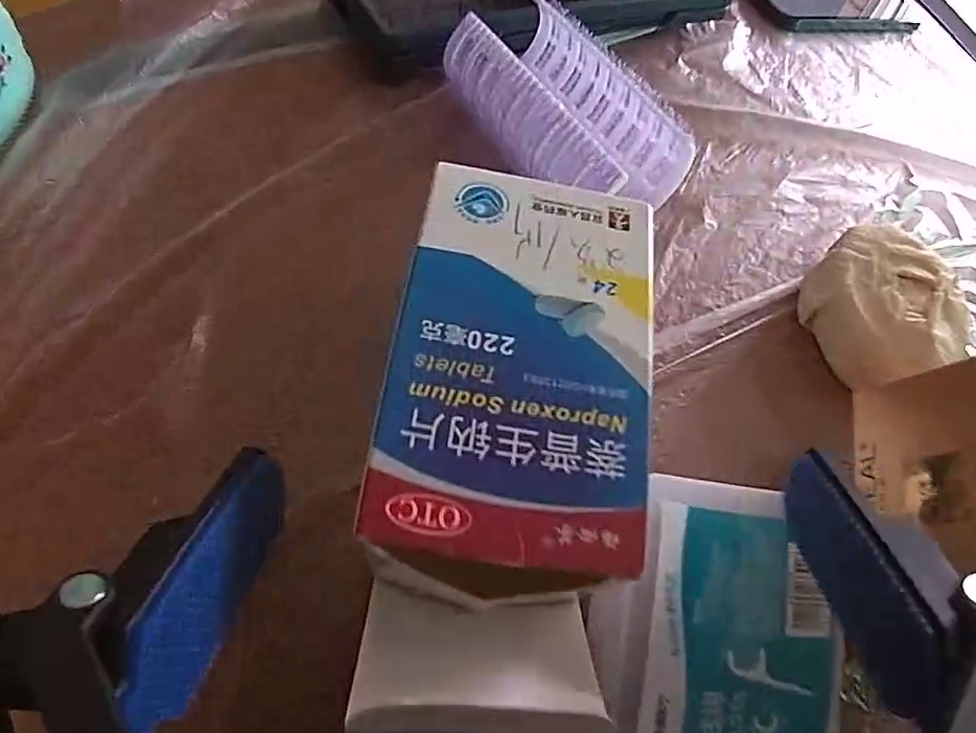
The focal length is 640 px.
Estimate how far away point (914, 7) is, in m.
0.347
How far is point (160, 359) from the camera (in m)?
0.135
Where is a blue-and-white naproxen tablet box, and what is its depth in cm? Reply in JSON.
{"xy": [521, 380], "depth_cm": 10.5}
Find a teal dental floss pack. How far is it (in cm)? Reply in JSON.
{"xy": [730, 672], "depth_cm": 10.3}
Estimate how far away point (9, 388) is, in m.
0.120
